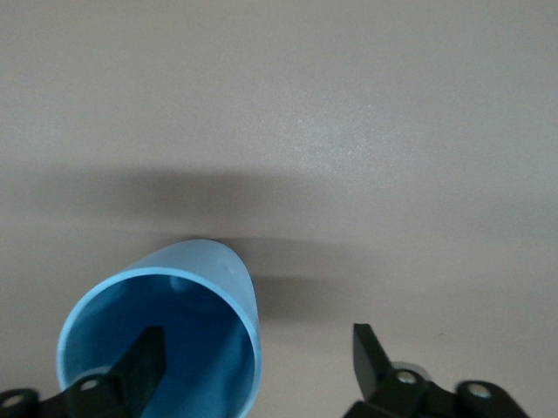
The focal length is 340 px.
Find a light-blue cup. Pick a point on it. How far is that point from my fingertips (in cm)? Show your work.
Where the fingertips would meet: pixel (258, 333), depth ≈ 16.4 cm
Light-blue cup: pixel (221, 356), depth ≈ 19.0 cm
Ahead = object depth − fingertip depth = 19.0 − 16.4 = 2.6 cm
Right of the fingertips ≈ -2.3 cm
Down from the fingertips ≈ 2.3 cm
Straight-line distance = √(ahead² + right² + down²) = √(2.6² + (-2.3)² + 2.3²) = 4.2 cm
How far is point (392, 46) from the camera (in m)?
0.209
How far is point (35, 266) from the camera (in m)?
0.222
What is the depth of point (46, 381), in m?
0.233
